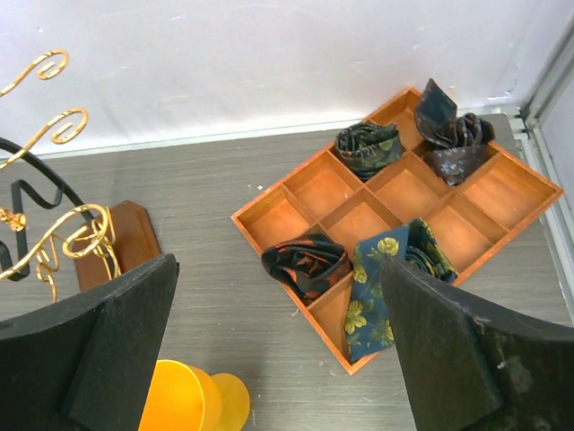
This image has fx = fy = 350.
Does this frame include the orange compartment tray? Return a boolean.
true

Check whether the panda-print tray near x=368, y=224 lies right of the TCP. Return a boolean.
I can't find the panda-print tray in this picture.

